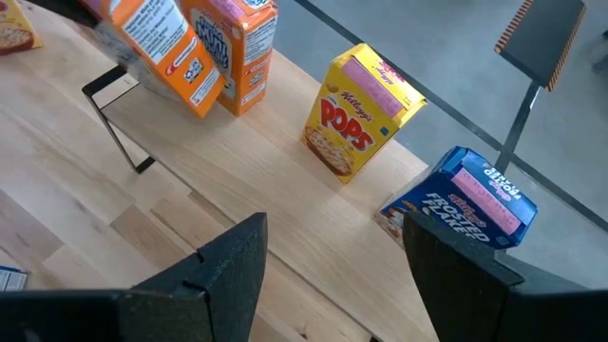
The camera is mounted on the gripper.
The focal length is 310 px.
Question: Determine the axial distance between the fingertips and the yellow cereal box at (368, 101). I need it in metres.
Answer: 0.144 metres

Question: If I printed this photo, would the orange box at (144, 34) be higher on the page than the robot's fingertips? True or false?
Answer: true

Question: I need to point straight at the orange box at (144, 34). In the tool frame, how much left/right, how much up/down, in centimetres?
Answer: 11.0 centimetres left, 6.8 centimetres up

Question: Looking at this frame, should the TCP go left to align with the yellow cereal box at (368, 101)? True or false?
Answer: false

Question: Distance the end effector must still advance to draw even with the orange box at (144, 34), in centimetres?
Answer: 10.4 centimetres

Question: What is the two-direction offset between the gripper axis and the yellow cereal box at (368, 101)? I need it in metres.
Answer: 0.034 metres right, 0.023 metres up

